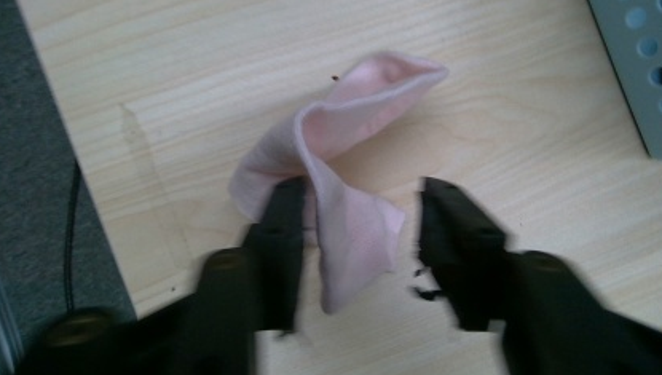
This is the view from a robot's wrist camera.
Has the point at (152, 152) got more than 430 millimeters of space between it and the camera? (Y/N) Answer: N
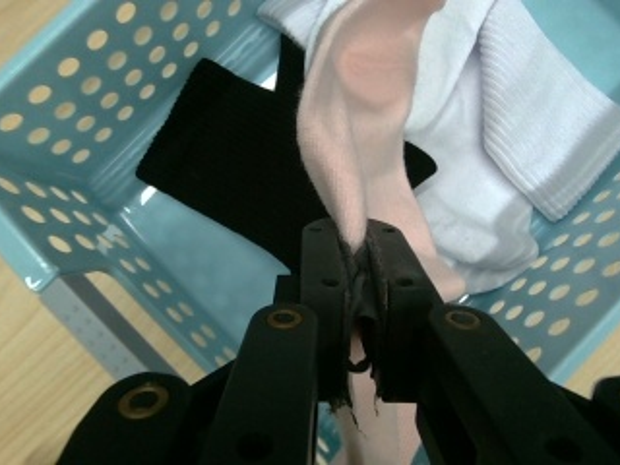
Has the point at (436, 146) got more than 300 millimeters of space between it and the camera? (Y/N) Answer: N
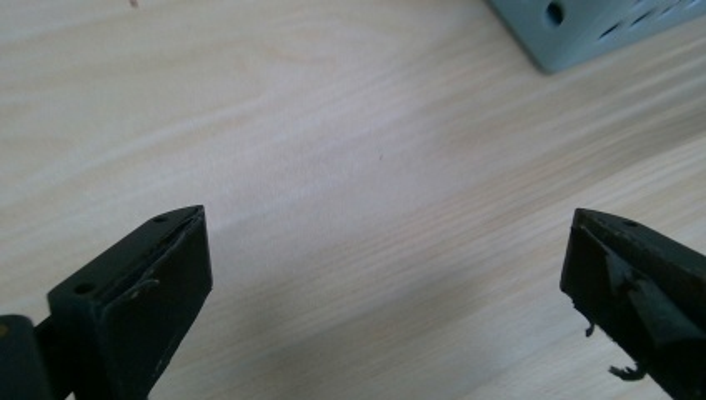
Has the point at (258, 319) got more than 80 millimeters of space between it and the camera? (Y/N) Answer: Y
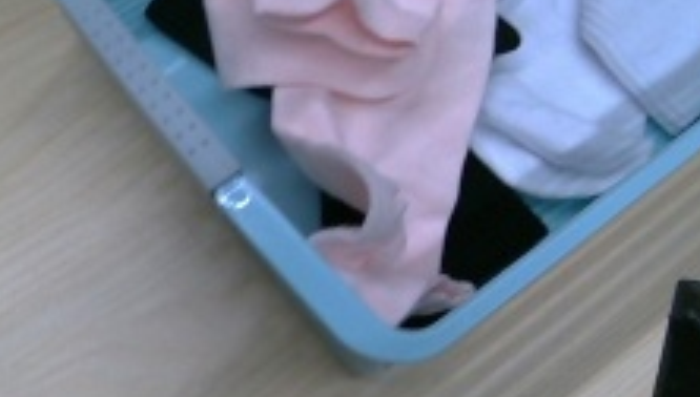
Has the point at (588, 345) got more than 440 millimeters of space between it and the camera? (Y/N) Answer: N
